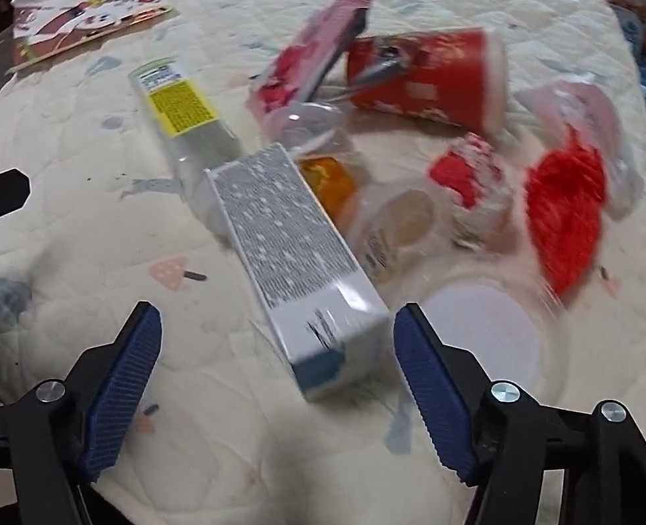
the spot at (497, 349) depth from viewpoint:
0.202 m
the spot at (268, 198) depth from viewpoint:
0.178 m
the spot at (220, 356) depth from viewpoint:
0.208 m
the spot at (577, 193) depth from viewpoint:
0.207 m
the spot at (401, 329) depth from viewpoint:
0.121 m
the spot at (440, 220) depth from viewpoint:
0.210 m
